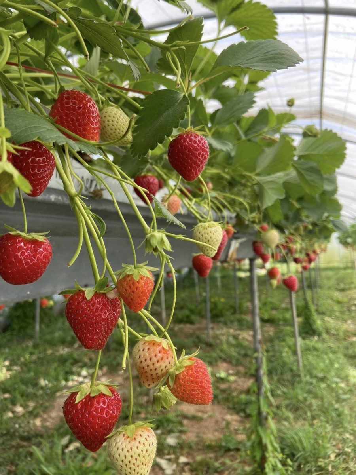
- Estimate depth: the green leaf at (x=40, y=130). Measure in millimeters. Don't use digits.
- three hundred fifteen millimetres
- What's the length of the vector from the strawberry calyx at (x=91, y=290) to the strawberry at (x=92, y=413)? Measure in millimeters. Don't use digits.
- eighty-five millimetres
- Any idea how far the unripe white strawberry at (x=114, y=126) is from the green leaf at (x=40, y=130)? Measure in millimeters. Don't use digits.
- one hundred thirty millimetres
